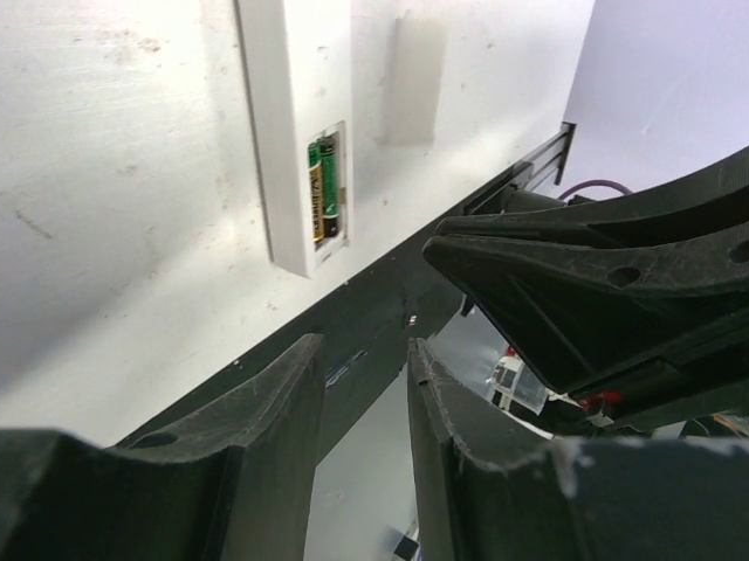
Lateral shift needed to align the end effector with the cover near (418, 77)?
2.2 cm right.
Left/right offset of the batteries near (323, 193) with respect to the end effector?
2.0 cm left.
Distance of the cover near (418, 77) from the lens?
27.8 cm.
Left/right offset of the remote near (282, 129) with respect to the end effector?
3.0 cm left.
How far should I advance the hand so its fingertips are level with the batteries near (323, 193)?
7.6 cm.
